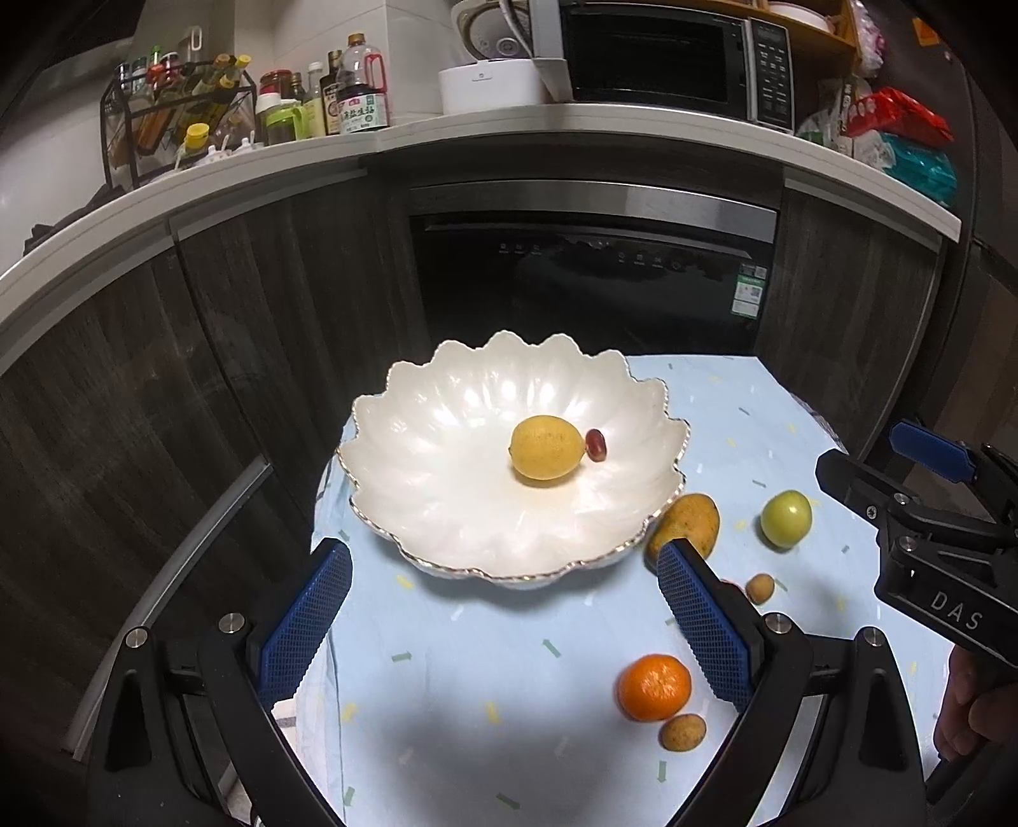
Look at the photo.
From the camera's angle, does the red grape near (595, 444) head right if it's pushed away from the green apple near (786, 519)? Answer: No
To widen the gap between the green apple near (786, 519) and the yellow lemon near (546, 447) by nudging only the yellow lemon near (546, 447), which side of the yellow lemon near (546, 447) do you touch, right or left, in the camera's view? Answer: Right
